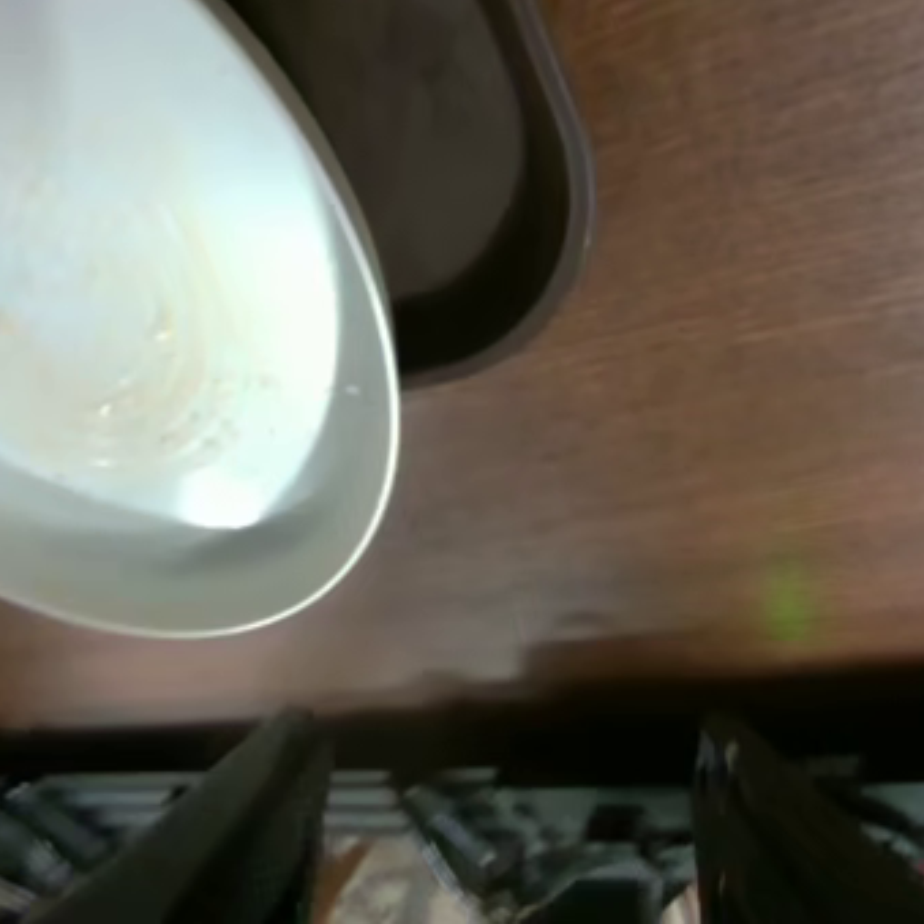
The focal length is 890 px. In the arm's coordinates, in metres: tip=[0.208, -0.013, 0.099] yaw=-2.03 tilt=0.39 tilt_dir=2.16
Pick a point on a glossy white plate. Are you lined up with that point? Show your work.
Glossy white plate: at (9, 273)
Spot straight below the gripper: (617, 231)
Offset right in the picture ≈ -0.138 m
Offset up in the picture ≈ -0.024 m
Picture right, in the arm's axes = (cos(yaw), sin(yaw)) = (cos(-2.03), sin(-2.03)) = (-0.443, -0.896)
Picture up, in the arm's axes = (-sin(yaw), cos(yaw)) = (0.896, -0.443)
Move = offset right × picture right + offset up × picture up = -0.138 × (-0.443, -0.896) + (-0.024) × (0.896, -0.443) = (0.040, 0.134) m
Goal = tip + move = (0.208, -0.013) + (0.040, 0.134) = (0.248, 0.121) m
Distance to move = √(0.040² + 0.134²) = 0.140 m
Lined up (within 0.02 m)? 0.140 ≥ 0.02, so no
